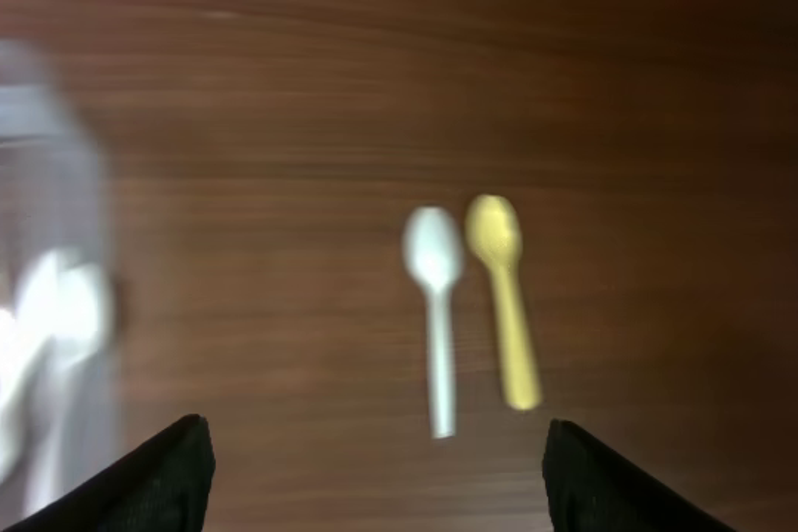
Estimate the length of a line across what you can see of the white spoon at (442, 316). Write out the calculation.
True size ≈ 14.1 cm
Endpoints: (425, 207), (455, 394)
Size in the image = √((455 − 425)² + (394 − 207)²) = 189 px
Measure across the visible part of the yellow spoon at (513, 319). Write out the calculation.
True size ≈ 16.3 cm
Endpoints: (484, 195), (534, 407)
Size in the image = √((534 − 484)² + (407 − 195)²) = 218 px
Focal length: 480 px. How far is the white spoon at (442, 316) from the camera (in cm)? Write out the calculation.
Depth = focal length × true size ÷ size in the image = 480 × 14.1 ÷ 189 = 35.8 cm
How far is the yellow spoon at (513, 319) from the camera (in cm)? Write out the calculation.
Depth = focal length × true size ÷ size in the image = 480 × 16.3 ÷ 218 = 35.9 cm
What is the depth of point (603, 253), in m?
0.388
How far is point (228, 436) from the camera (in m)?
0.320
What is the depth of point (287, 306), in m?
0.339
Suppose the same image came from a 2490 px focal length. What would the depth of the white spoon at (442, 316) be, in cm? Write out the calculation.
Depth = focal length × true size ÷ size in the image = 2490 × 14.1 ÷ 189 = 185.8 cm
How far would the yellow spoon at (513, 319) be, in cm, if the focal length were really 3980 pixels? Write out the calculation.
Depth = focal length × true size ÷ size in the image = 3980 × 16.3 ÷ 218 = 297.6 cm
